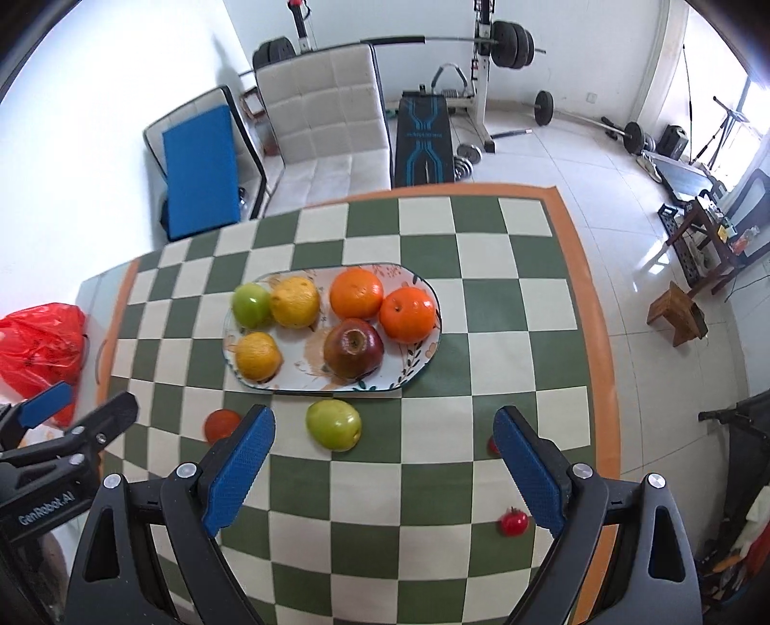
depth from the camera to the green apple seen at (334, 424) 28.5cm
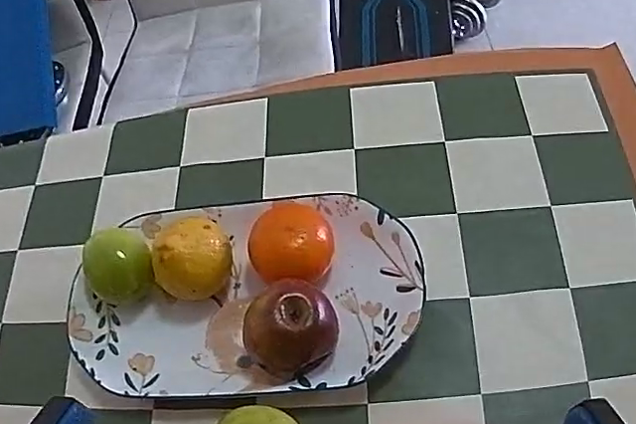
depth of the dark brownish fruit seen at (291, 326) 39.2cm
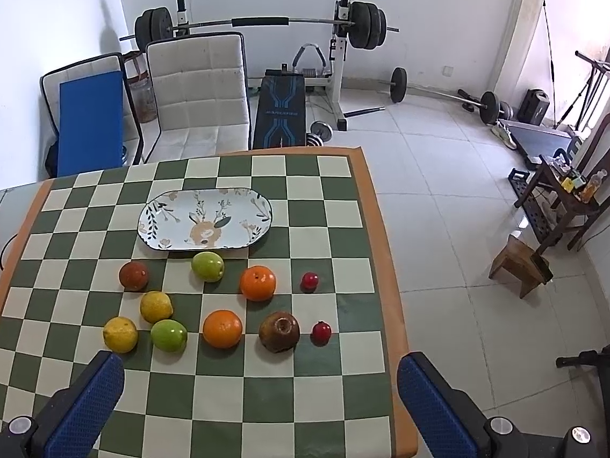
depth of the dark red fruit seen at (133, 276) 57.4cm
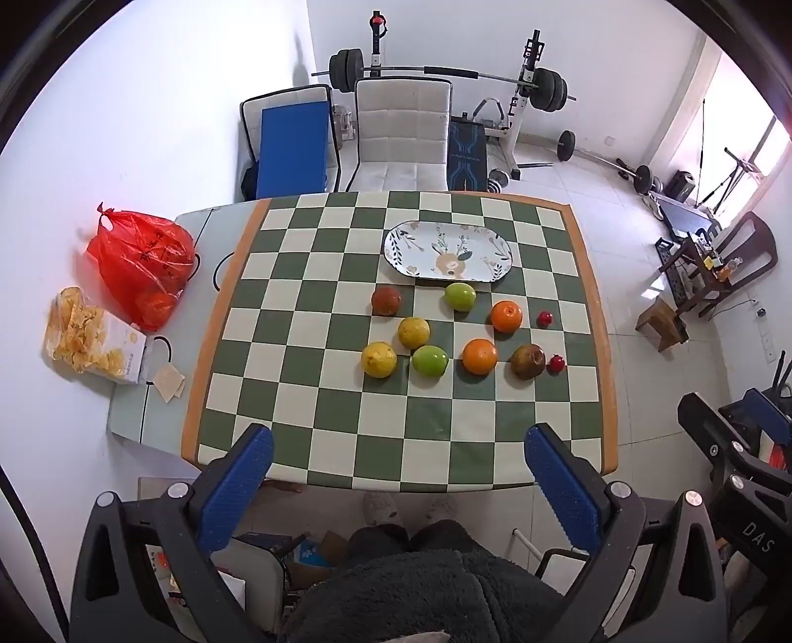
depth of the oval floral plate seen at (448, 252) 64.4cm
